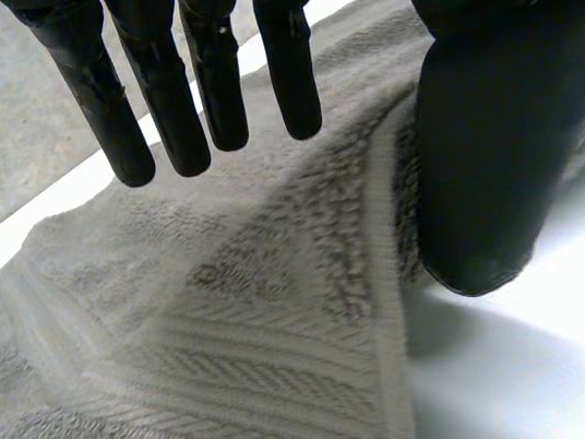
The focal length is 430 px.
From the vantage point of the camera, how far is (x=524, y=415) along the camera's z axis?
0.561 feet

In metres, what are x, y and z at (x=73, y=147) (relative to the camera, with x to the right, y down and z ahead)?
(-0.322, -0.105, 0.620)

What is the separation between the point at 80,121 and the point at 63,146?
4.4cm

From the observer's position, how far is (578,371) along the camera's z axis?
17.6 centimetres

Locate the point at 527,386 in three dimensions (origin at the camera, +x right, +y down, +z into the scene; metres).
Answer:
(0.098, 0.069, 0.179)

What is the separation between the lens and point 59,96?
60.0cm

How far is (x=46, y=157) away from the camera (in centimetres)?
59.9

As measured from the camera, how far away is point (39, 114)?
0.586 metres

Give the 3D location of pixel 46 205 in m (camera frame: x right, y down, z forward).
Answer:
(-0.322, -0.018, 0.550)

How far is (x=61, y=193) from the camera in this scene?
22.14 inches

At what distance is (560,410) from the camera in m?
0.169

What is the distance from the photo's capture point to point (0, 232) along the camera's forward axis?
54.4 cm

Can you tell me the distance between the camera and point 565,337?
0.188m
